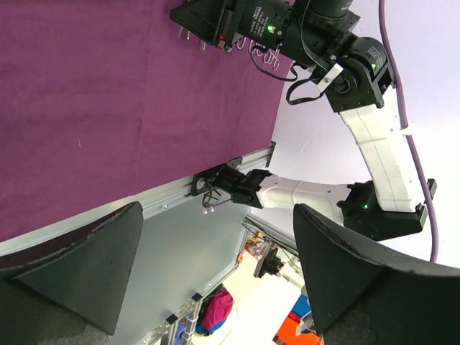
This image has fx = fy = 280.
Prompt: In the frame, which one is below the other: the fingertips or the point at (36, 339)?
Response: The point at (36, 339) appears below the fingertips in the frame.

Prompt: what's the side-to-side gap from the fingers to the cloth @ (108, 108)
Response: Best guess: 0.165 metres to the left.

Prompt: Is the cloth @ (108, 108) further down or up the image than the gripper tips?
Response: The cloth @ (108, 108) is further up in the image.

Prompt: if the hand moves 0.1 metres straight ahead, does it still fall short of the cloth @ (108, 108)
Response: Yes

